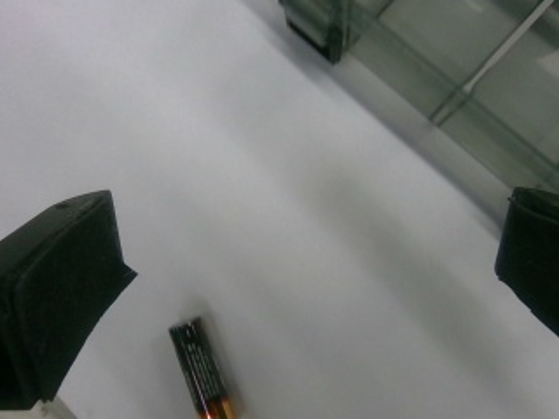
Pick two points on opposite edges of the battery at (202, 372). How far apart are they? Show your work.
True span: about 1.3 cm
Edge pixels: (185, 379), (216, 367)
Span in pixels = sqrt((216 - 185)^2 + (379 - 367)^2) = 33 px
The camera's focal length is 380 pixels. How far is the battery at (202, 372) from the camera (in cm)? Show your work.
Distance from the camera = focal length * true span / span in pixels = 380 * 1.3 / 33 = 15.0 cm
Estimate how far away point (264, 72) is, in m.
0.165
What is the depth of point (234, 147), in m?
0.166
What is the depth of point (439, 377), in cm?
15.3
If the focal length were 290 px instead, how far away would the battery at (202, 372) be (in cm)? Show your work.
Distance from the camera = focal length * true span / span in pixels = 290 * 1.3 / 33 = 11.4 cm
